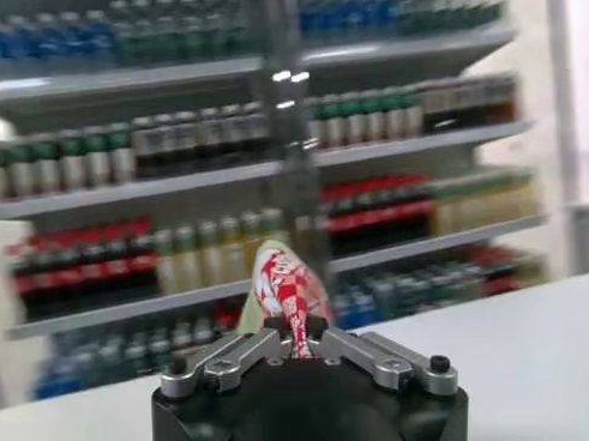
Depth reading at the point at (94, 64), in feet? 3.9ft, roughly.
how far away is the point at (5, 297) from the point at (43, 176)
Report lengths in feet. Estimated: 2.3ft.
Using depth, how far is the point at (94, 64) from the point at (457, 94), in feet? Looks like 4.0ft.
